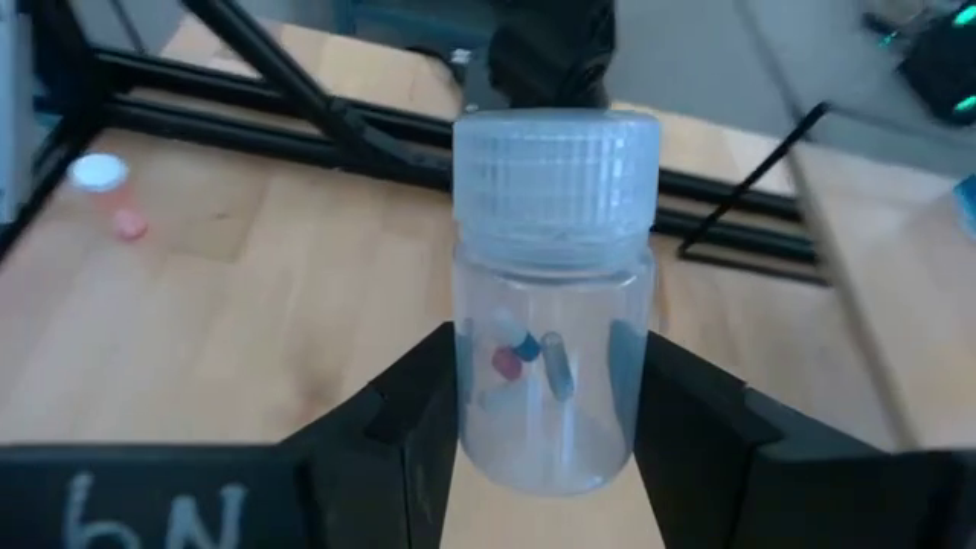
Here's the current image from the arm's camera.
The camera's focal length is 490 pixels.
If the robot picked up the cap at (99, 170) and set it down at the bottle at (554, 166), would the object move farther from the camera or closer to the camera? Closer.
Keeping the bottle where it is, which way must the cap at (99, 170) be moved to reach it, right or left? Right.
which way vertically in the image should the gripper go to back away from the bottle, down or up? Down.
